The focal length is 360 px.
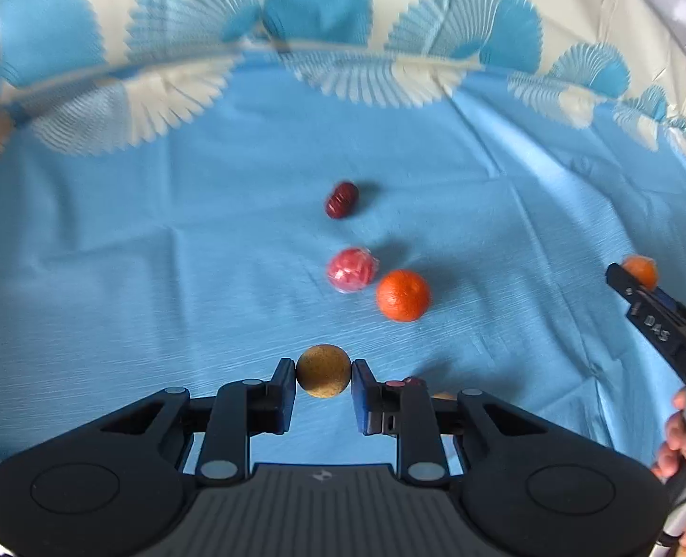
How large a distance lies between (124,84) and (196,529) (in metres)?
0.41

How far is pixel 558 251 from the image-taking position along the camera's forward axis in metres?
0.31

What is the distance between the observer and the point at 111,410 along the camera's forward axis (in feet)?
0.61

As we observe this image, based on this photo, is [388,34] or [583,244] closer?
[583,244]

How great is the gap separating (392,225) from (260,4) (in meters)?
0.27

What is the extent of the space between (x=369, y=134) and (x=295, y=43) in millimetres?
147

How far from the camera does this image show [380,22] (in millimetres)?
338

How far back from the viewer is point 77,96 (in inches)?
10.72

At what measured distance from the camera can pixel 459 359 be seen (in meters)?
0.24

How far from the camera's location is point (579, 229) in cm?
32.8

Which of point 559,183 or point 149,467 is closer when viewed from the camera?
point 149,467

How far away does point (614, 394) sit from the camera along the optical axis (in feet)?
0.83

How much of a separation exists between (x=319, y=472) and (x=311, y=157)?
0.28 meters

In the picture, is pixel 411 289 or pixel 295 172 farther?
pixel 295 172

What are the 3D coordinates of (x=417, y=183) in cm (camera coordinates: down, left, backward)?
(-8.6, -6.8, -30.7)

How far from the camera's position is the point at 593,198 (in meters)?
0.33

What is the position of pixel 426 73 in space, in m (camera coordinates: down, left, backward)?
(-0.254, -0.107, -0.380)

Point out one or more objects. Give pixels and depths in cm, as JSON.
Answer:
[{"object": "dark red date", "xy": [343, 199], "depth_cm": 26.7}, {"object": "wrapped pink-red fruit", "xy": [352, 270], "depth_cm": 23.9}, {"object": "blue tablecloth", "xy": [145, 259], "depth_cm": 23.5}]
